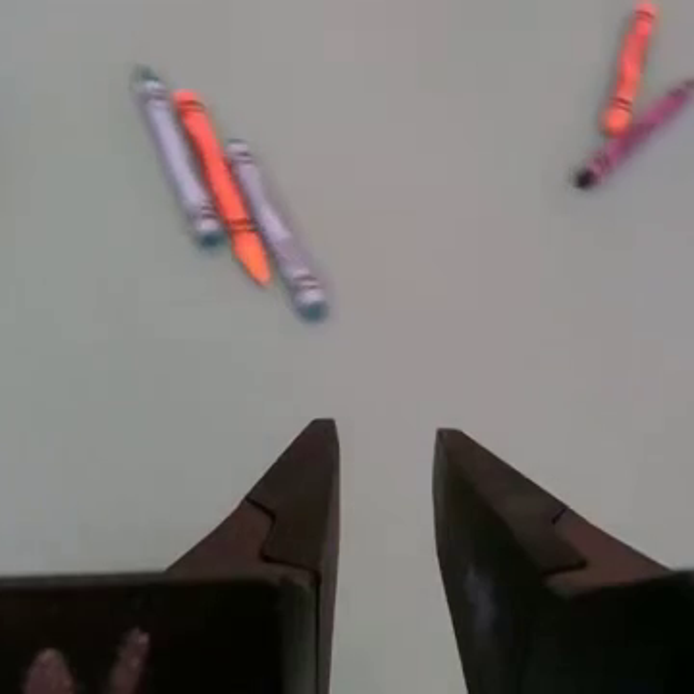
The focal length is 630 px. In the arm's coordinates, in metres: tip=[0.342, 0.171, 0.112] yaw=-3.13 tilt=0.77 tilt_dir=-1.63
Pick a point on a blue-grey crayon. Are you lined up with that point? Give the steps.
Blue-grey crayon: pixel (176, 155)
Spot straight below the gripper: (341, 535)
Gap right in the picture ≈ -0.066 m
Gap up in the picture ≈ 0.143 m
Picture right, in the arm's axes = (cos(yaw), sin(yaw)) = (cos(-3.13), sin(-3.13)) = (-1.000, -0.012)
Picture up, in the arm's axes = (-sin(yaw), cos(yaw)) = (0.012, -1.000)
Move = gap right * picture right + gap up * picture up = -0.066 * (-1.000, -0.012) + 0.143 * (0.012, -1.000) = (0.068, -0.142) m
Target = tip + move = (0.342, 0.171) + (0.068, -0.142) = (0.410, 0.029) m
Distance to move = sqrt(0.068^2 + (-0.142)^2) = 0.157 m
Lined up (within 0.02 m)? 0.157 >= 0.02, so no
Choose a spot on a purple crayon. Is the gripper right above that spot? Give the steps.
Purple crayon: pixel (660, 114)
Spot straight below the gripper: (341, 535)
Gap right in the picture ≈ 0.145 m
Gap up in the picture ≈ 0.183 m
Picture right, in the arm's axes = (cos(yaw), sin(yaw)) = (cos(-3.13), sin(-3.13)) = (-1.000, -0.012)
Picture up, in the arm's axes = (-sin(yaw), cos(yaw)) = (0.012, -1.000)
Move = gap right * picture right + gap up * picture up = 0.145 * (-1.000, -0.012) + 0.183 * (0.012, -1.000) = (-0.143, -0.185) m
Target = tip + move = (0.342, 0.171) + (-0.143, -0.185) = (0.199, -0.014) m
Distance to move = sqrt((-0.143)^2 + (-0.185)^2) = 0.234 m
Lined up (within 0.02 m)? 0.234 >= 0.02, so no
